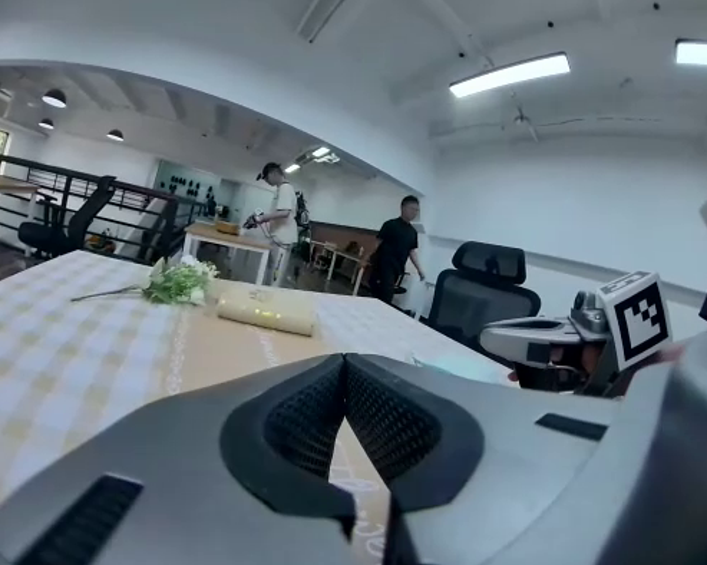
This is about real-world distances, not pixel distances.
Can you estimate how far the spot at pixel (258, 105) is from the spot at pixel (168, 171)? A rough figure will do. Spell it out.
Three hundred thirty-eight centimetres.
Quick sanity check: the spot at pixel (320, 218) more than 400 centimetres out from the camera? Return a boolean.
True
What is the distance between the camera and the spot at pixel (258, 85)? A rough figure will do. Spell it out.
One hundred eighty centimetres.
Tell which is farther away: the spot at pixel (168, 171) or the spot at pixel (258, 105).
The spot at pixel (168, 171).
